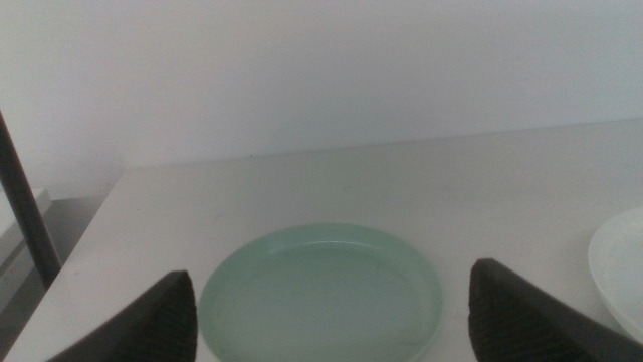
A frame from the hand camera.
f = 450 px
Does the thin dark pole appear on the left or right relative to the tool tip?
Left

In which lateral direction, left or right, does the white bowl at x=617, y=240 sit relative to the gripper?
Right

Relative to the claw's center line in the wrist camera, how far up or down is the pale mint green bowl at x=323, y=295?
0.155 m down

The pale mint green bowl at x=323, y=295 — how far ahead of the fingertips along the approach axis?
0.213 m

